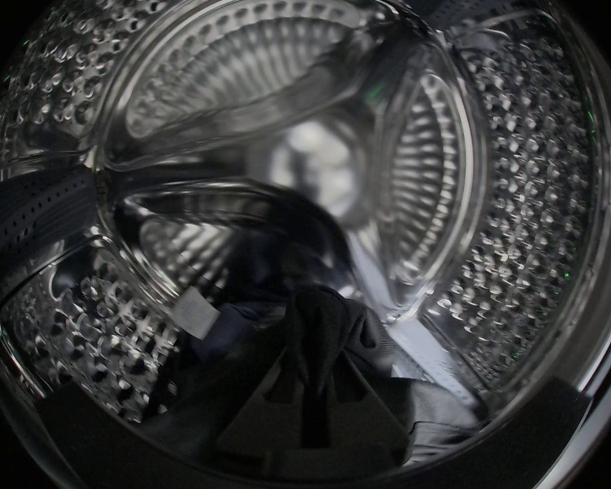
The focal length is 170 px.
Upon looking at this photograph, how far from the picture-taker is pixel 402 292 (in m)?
0.228

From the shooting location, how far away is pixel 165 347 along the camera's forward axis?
0.493 feet

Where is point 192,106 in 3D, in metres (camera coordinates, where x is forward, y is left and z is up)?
(0.111, 0.100, 0.121)

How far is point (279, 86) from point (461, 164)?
10.83 inches

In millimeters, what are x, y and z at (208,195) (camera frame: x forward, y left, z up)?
(139, 86, 43)

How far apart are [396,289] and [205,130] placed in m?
0.283

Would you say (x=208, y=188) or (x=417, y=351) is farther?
(x=417, y=351)

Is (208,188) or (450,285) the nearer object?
(208,188)

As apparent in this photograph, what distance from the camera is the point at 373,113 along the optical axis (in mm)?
116

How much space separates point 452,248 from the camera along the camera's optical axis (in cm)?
22.1

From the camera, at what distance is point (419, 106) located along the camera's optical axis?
144 mm

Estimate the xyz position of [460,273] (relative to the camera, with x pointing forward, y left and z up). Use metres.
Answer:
(0.205, -0.234, -0.044)

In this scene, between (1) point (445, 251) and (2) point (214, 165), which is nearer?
(2) point (214, 165)

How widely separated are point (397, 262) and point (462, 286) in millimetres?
120

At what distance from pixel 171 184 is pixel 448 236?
0.365 metres

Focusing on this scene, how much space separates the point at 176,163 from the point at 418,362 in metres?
0.318

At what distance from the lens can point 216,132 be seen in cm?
11.7

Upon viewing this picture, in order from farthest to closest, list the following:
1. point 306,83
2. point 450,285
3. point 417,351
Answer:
point 450,285 → point 417,351 → point 306,83

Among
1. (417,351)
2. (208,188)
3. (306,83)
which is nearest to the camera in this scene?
(306,83)

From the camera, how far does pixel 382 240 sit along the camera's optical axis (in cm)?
17.2

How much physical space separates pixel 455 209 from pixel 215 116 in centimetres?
32.9

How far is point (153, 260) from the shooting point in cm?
16.5

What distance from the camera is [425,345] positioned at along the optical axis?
0.568 ft
